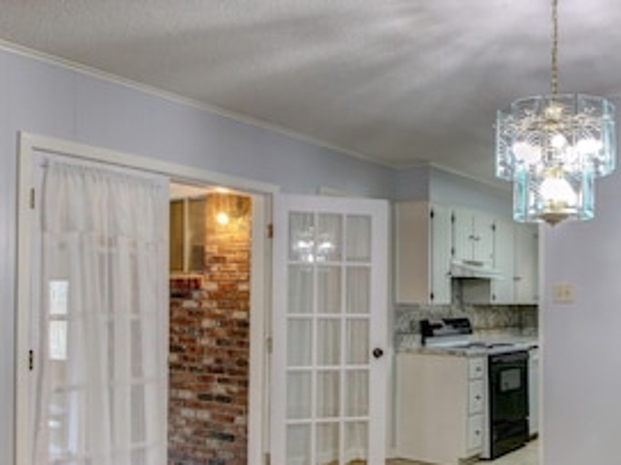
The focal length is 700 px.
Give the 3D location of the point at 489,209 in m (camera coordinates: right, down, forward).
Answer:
(1.75, -0.22, 6.69)

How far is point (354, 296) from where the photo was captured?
4.80 metres

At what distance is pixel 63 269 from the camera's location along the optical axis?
3.62 meters

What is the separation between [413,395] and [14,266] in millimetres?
3350

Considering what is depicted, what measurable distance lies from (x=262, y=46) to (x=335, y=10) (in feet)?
1.84

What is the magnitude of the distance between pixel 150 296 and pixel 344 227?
4.77 ft

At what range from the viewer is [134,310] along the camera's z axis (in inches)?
153

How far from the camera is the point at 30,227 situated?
3.52 metres

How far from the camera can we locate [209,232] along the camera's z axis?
5411mm

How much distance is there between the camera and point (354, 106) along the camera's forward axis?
14.1 ft

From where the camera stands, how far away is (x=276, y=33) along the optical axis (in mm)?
3223

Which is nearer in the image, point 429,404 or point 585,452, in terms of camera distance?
point 585,452

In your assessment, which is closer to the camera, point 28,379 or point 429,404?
point 28,379

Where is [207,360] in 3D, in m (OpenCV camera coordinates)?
(-0.74, 0.97, 5.26)

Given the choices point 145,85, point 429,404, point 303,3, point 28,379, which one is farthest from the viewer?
point 429,404

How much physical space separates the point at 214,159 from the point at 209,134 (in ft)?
0.49

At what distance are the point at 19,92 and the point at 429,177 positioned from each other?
3.28 meters

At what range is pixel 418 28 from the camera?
3.07m

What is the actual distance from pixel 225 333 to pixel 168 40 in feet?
7.80

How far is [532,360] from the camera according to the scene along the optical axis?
20.1 ft

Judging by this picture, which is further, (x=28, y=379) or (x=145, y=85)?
(x=145, y=85)

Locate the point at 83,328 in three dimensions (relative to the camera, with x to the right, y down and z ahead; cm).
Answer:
(-112, 50, 365)

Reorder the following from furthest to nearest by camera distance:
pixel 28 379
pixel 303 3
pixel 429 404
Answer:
pixel 429 404
pixel 28 379
pixel 303 3
